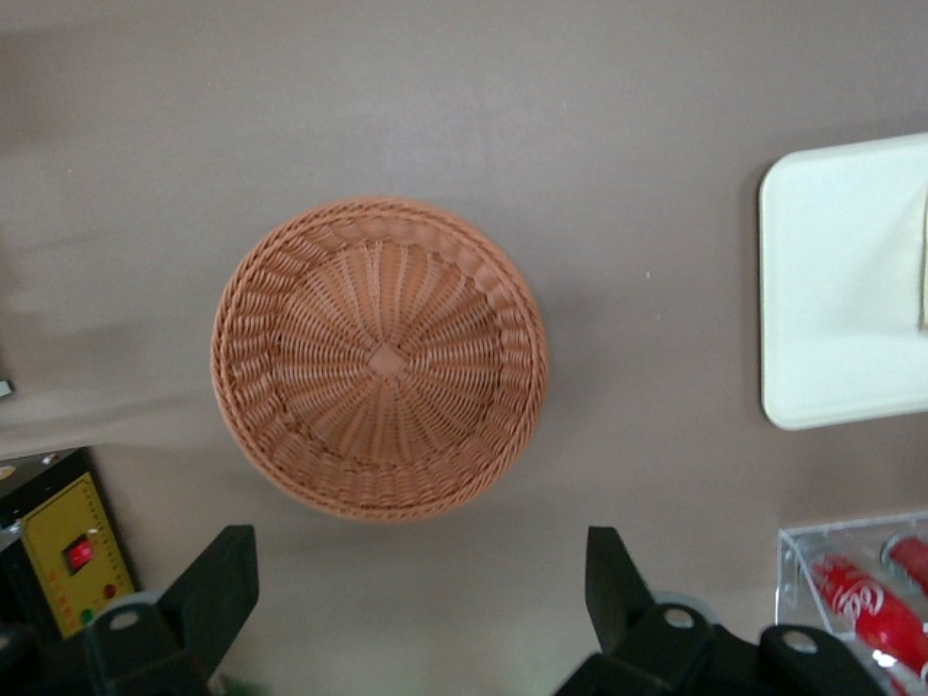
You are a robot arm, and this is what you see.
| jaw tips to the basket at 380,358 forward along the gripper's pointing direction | 37 centimetres. |
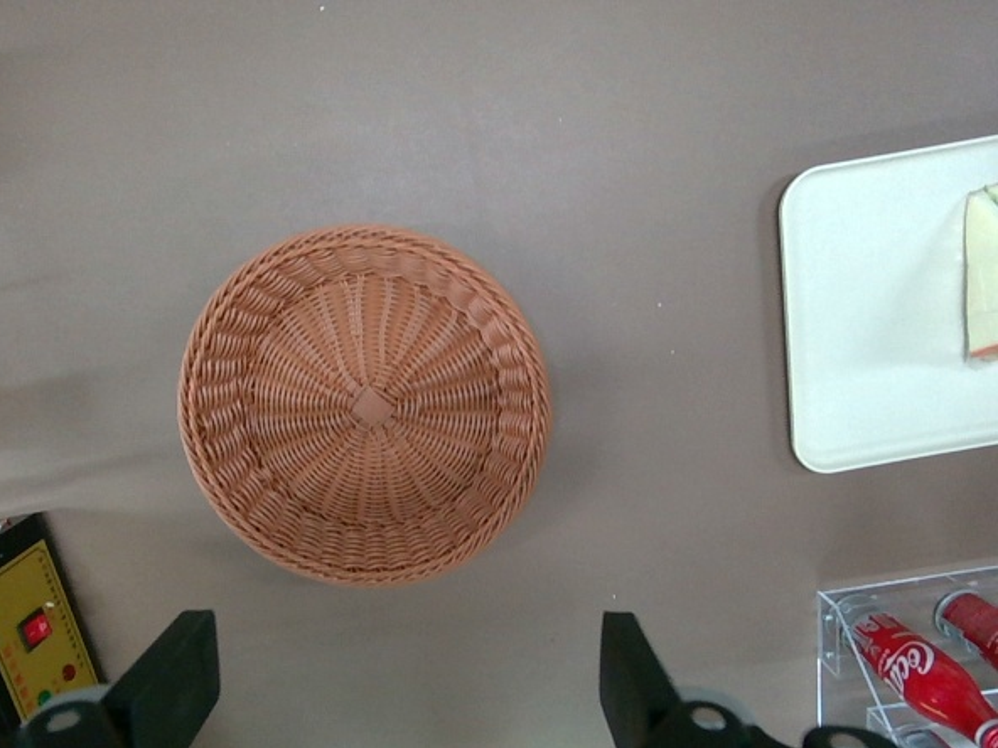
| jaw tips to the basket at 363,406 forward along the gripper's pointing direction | 40 centimetres. |
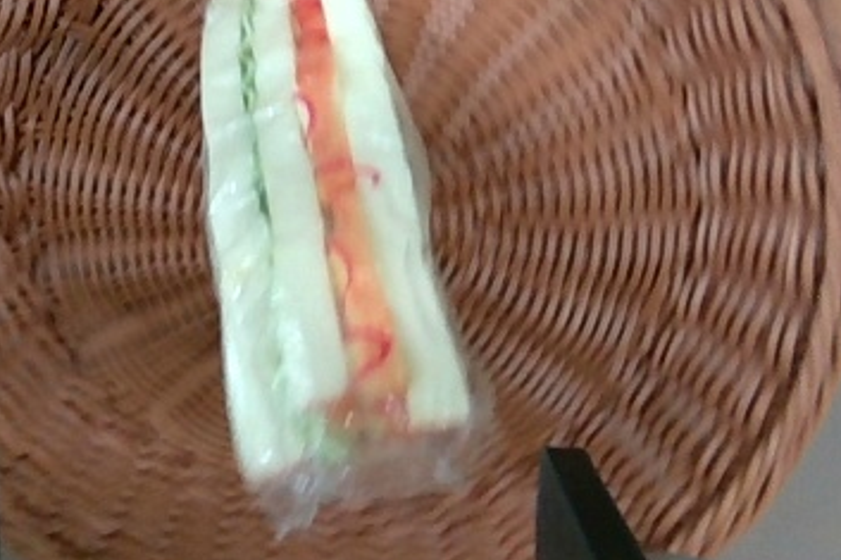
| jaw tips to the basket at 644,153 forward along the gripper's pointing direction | 13 centimetres. |
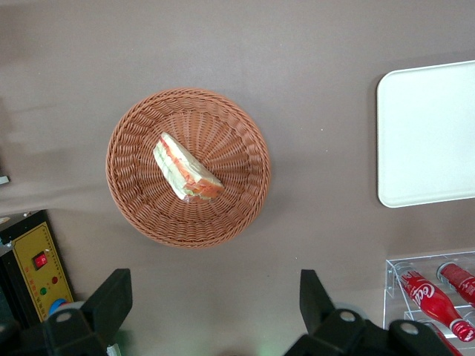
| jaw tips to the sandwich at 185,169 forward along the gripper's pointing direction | 30 centimetres. |
